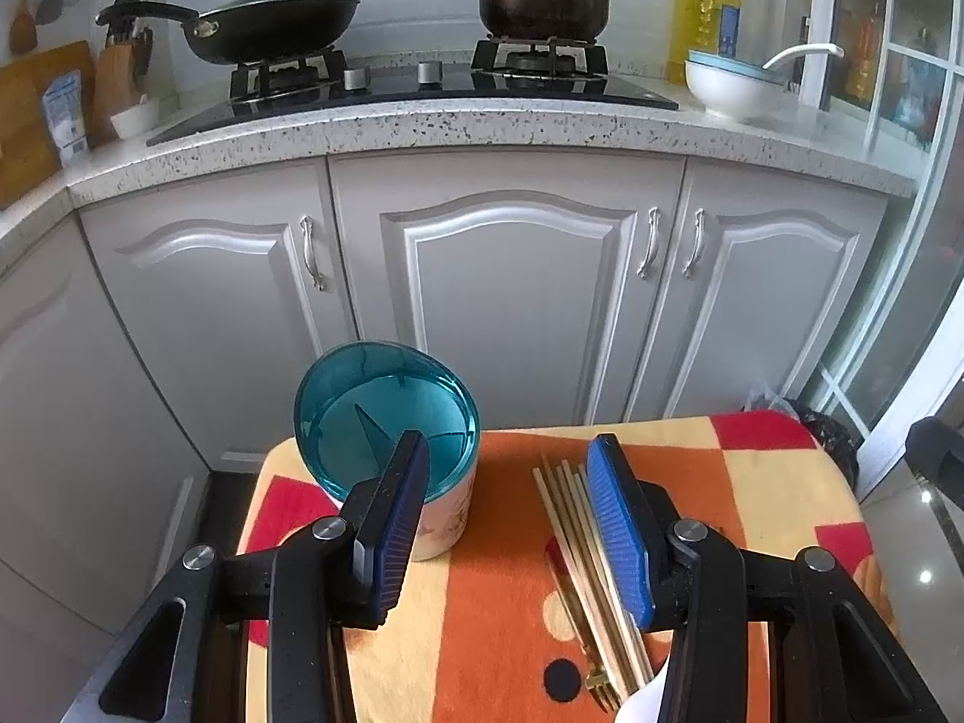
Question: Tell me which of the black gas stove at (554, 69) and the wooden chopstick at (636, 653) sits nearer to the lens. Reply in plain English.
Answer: The wooden chopstick.

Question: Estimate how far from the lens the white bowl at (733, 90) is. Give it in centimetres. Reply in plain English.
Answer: The camera is 46.4 centimeters from the white bowl at (733, 90).

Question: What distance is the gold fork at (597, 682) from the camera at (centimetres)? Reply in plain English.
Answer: Depth: 24.6 centimeters.

